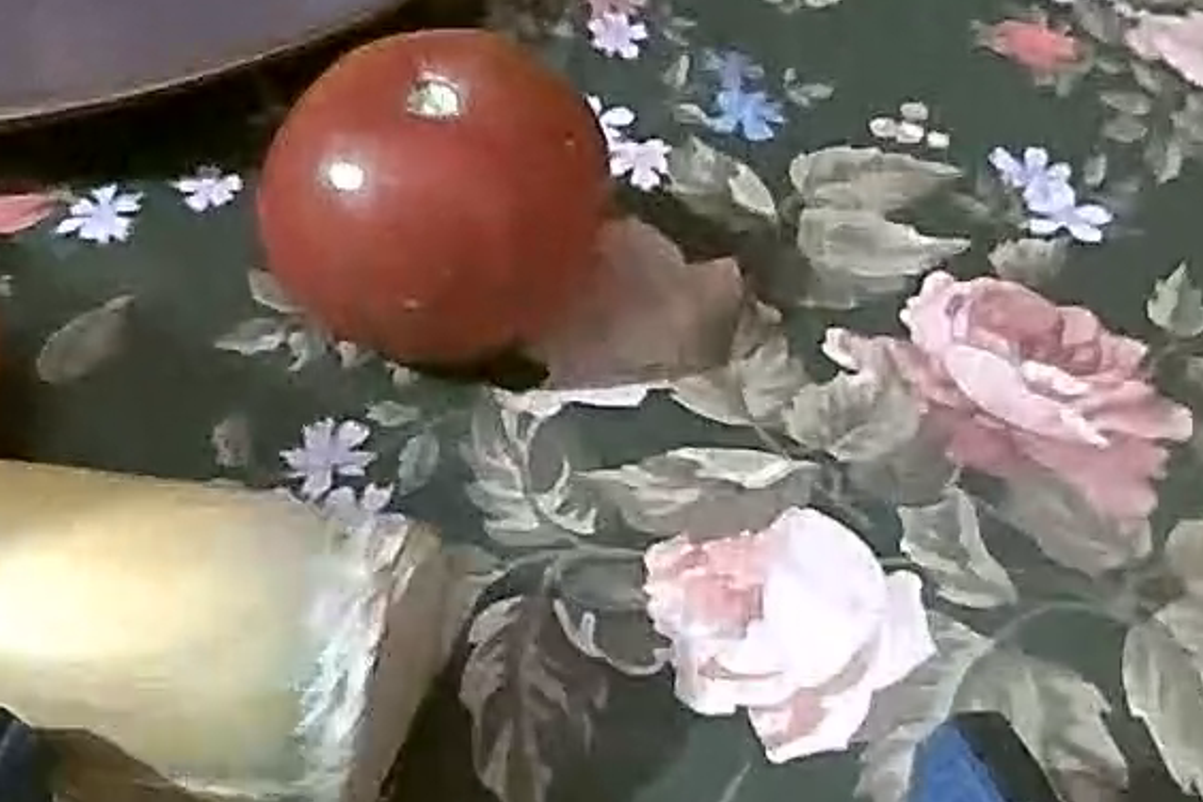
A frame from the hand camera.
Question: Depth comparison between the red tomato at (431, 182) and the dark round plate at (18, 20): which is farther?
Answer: dark round plate

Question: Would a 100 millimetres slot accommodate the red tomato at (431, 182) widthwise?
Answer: yep

